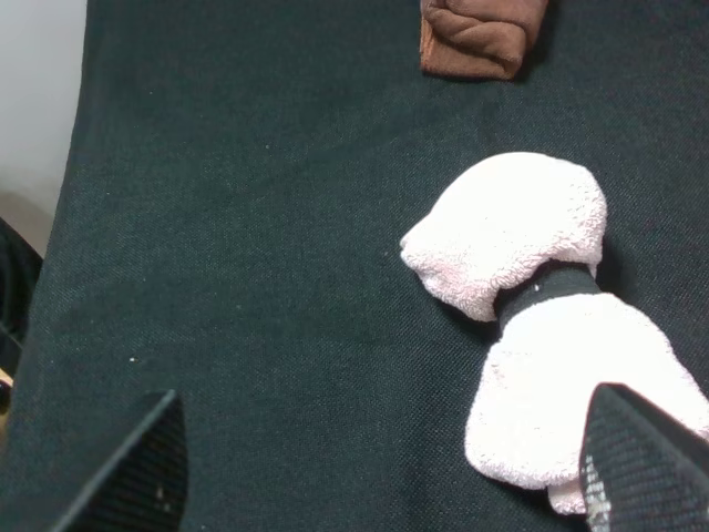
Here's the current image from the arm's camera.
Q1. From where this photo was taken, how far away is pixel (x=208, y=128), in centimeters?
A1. ~49 centimetres

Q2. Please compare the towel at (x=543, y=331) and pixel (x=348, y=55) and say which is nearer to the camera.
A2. the towel at (x=543, y=331)

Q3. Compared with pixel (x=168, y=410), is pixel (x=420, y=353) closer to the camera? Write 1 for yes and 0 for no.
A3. 0

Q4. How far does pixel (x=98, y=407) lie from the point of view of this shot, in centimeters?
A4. ~39 centimetres

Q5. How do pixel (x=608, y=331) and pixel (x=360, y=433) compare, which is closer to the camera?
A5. pixel (x=608, y=331)

